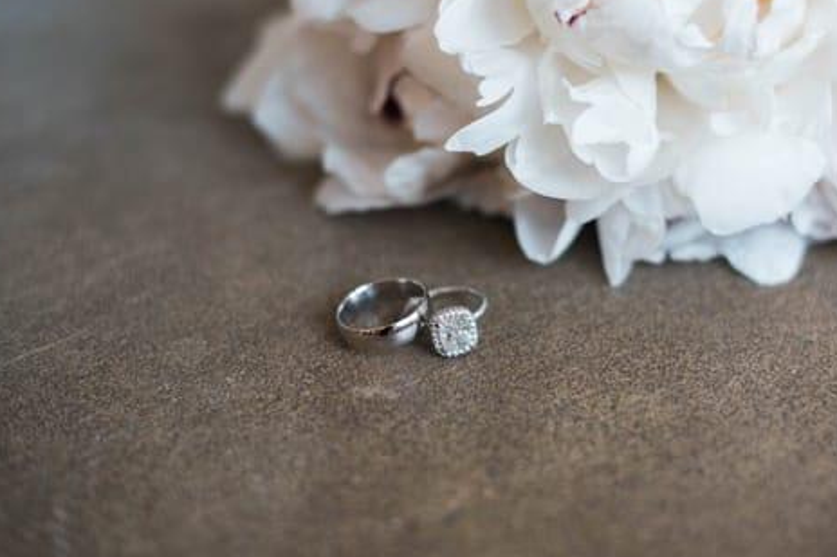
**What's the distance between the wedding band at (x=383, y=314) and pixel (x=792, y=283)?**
3.8 inches

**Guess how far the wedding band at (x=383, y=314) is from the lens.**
16.0 inches

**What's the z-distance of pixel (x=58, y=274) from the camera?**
16.7 inches

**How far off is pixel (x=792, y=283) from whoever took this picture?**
15.7 inches

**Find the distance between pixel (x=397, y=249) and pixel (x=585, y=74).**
3.1 inches

